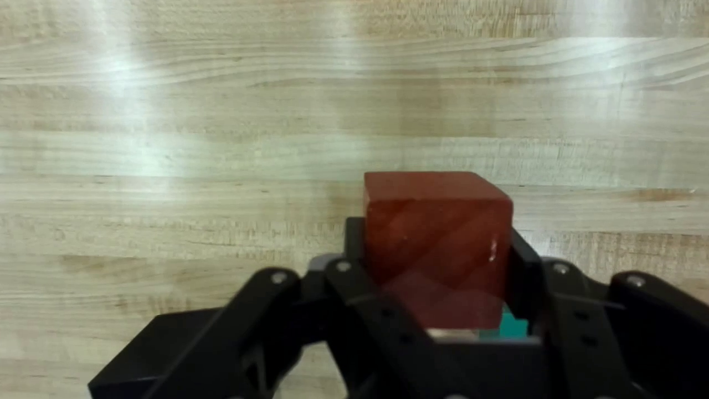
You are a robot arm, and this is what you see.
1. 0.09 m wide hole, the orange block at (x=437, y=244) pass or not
yes
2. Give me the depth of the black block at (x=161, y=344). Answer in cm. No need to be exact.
22 cm
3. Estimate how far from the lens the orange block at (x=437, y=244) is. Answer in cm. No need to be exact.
14 cm
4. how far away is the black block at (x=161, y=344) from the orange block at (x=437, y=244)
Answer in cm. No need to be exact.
17 cm
